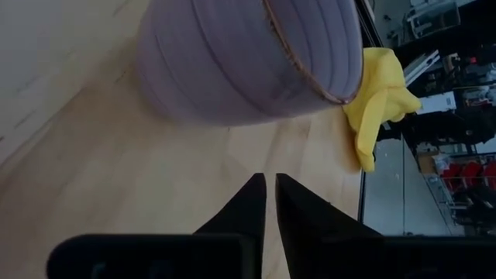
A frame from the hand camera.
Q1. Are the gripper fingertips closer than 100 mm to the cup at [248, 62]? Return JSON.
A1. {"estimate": true}

